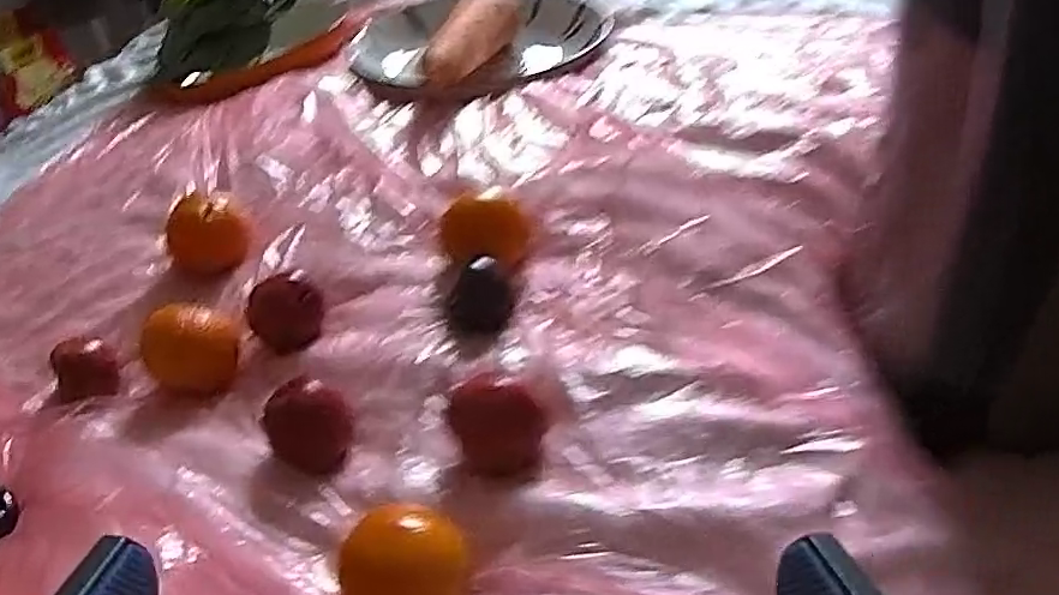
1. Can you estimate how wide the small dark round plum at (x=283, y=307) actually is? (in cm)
3.5 centimetres.
